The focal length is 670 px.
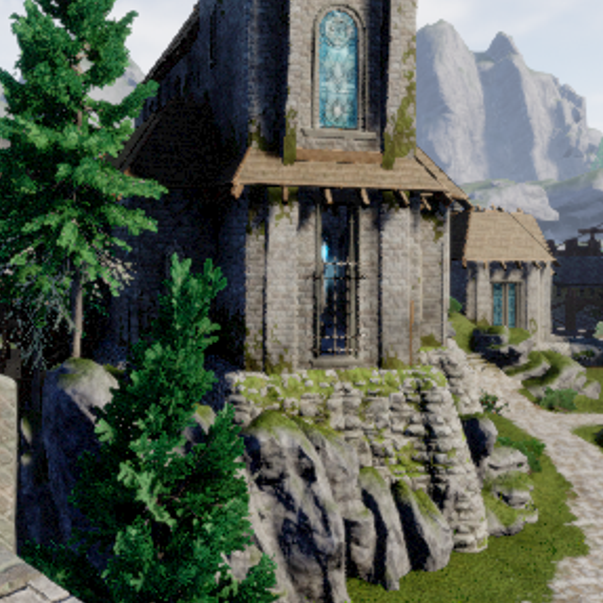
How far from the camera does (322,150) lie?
67.6 ft

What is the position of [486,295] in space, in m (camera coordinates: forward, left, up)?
(45.58, -11.48, 0.80)

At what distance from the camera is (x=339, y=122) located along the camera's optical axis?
824 inches

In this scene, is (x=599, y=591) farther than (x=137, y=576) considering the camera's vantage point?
Yes

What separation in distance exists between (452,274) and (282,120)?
28481mm

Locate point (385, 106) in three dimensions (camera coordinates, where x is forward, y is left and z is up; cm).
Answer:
(2108, -257, 625)

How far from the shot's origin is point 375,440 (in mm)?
21567

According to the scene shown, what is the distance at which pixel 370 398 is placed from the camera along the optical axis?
2158 cm

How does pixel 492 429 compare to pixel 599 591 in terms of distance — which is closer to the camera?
pixel 599 591

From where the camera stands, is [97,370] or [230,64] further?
[230,64]

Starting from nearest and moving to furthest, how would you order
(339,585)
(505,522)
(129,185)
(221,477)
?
1. (221,477)
2. (129,185)
3. (339,585)
4. (505,522)

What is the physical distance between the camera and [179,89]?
2836cm

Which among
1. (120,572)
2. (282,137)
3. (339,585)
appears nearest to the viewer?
(120,572)

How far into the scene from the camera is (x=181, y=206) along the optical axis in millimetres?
22107

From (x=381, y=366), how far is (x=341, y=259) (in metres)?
11.6

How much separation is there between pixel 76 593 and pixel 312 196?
14.2 m

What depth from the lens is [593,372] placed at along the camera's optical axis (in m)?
48.5

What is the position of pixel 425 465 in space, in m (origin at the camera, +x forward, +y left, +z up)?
(22.08, -3.56, -4.75)

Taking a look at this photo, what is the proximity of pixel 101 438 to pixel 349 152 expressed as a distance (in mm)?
14872

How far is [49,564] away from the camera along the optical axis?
28.9 ft

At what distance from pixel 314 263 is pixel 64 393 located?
824 centimetres

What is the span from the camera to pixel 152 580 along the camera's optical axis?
778 centimetres

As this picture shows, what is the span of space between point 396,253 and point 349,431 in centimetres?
564
